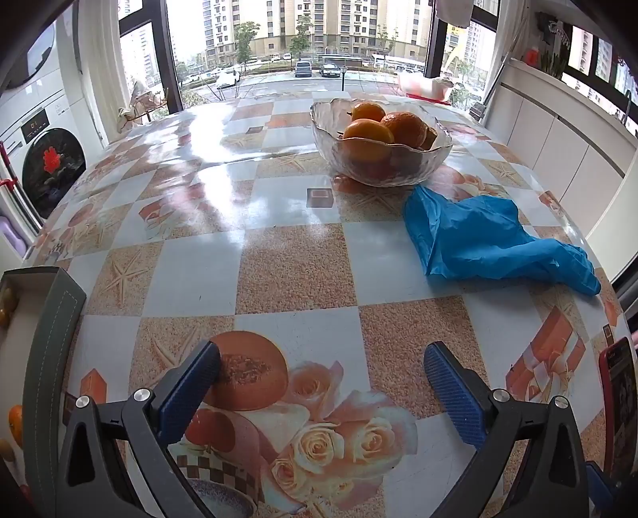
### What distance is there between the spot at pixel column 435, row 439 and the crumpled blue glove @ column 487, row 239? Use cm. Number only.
13.2

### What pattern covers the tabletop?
It has a check pattern of pale and brown squares, with printed flowers, fruit and starfish.

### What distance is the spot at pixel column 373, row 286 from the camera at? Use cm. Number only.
13.6

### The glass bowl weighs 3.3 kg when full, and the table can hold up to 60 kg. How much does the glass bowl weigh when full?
The glass bowl weighs 3.3 kg when full.

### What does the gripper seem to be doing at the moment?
It is held open over a table, perhaps about to pick something up.

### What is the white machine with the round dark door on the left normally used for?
Washing or drying clothes

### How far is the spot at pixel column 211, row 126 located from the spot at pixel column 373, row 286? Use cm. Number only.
33.4

